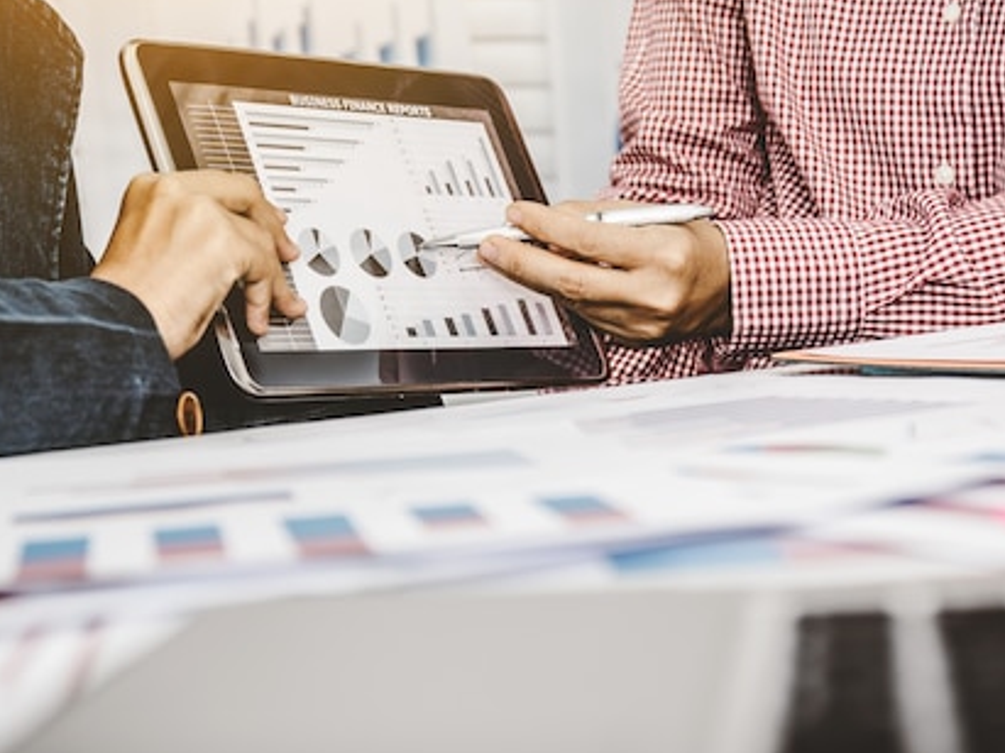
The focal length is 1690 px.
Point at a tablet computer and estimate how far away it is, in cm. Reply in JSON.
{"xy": [365, 221], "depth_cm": 76.5}
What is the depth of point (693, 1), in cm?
105.2
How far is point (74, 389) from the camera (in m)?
0.633
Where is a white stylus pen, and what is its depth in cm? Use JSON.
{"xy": [595, 216], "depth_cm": 82.7}
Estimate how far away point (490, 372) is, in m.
0.752
